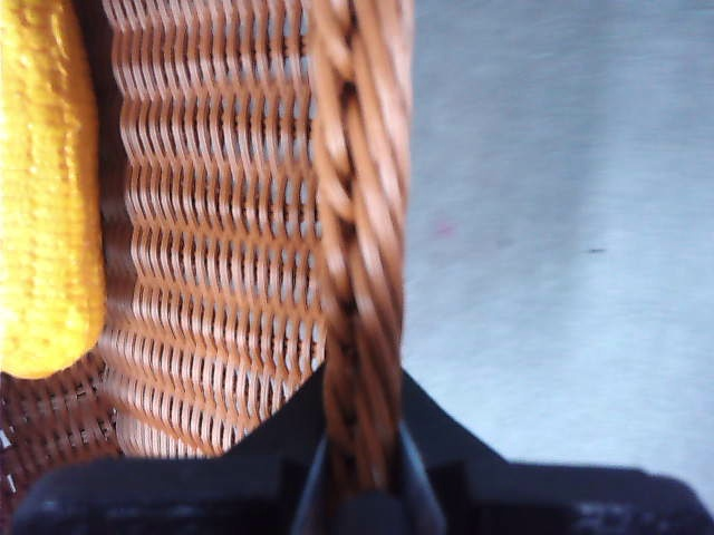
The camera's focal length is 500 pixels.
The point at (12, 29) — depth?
173mm
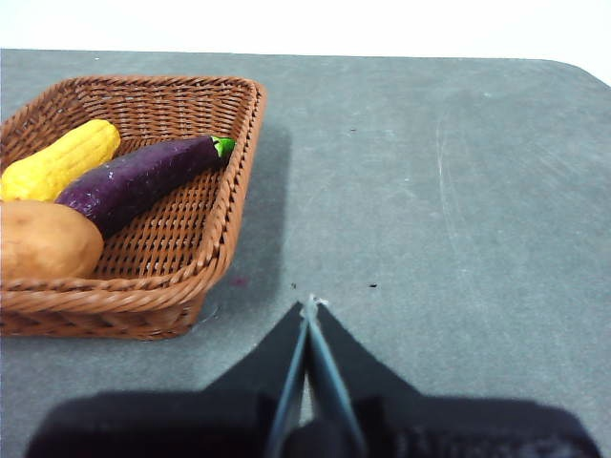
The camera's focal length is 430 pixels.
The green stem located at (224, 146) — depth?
368mm
